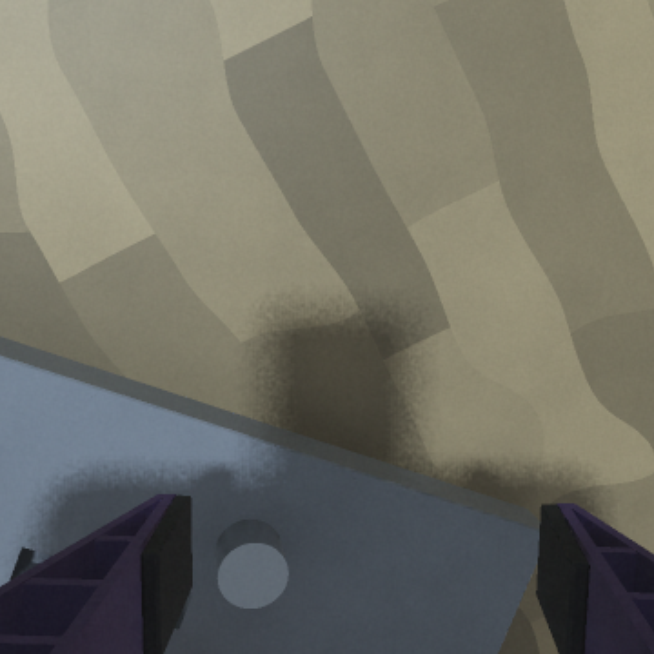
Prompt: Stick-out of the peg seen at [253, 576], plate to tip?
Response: 0.013 metres

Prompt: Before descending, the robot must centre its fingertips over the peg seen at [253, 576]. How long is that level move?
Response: 0.034 metres

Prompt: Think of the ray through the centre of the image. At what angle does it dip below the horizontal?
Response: 76°

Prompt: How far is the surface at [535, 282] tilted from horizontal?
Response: 0°

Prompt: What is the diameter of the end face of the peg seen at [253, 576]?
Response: 0.015 metres

